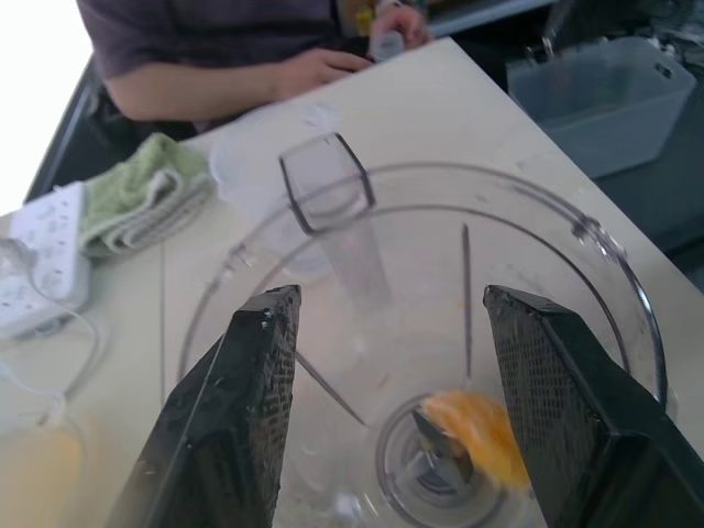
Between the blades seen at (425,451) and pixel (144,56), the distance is 25.7 inches.
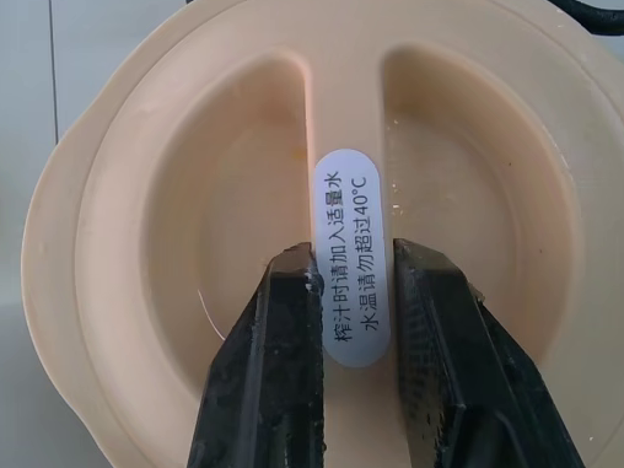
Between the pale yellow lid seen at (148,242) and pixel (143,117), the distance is 1.2 inches.
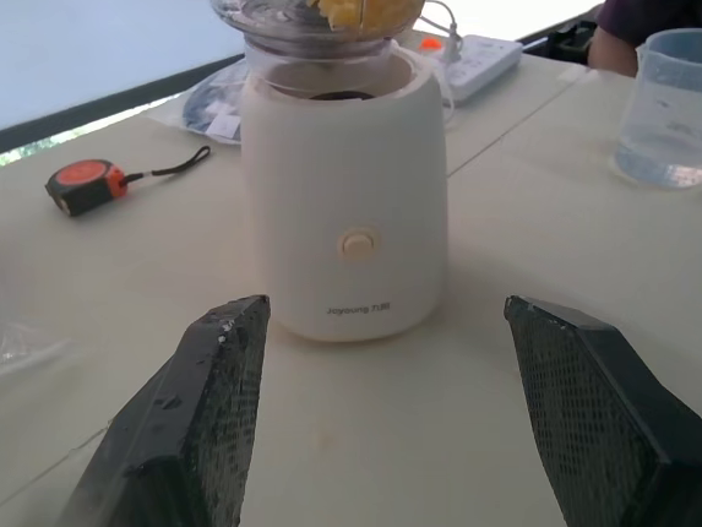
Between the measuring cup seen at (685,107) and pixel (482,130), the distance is 7.2 inches.
